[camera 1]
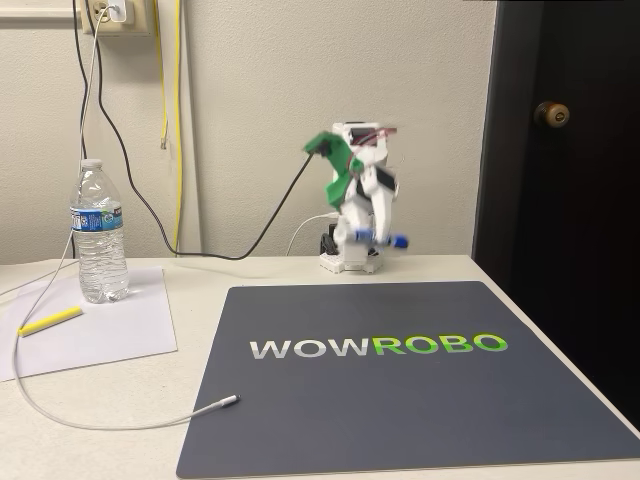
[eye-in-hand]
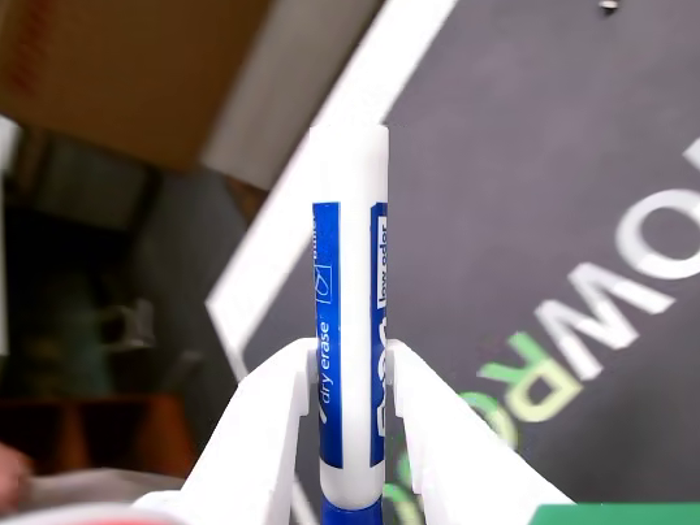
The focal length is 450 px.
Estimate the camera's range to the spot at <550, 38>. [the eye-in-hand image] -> 0.225 m
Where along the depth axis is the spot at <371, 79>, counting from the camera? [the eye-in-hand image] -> 0.308 m
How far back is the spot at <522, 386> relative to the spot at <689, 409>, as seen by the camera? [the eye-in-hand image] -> 0.042 m
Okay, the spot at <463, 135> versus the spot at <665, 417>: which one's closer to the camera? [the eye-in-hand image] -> the spot at <665, 417>
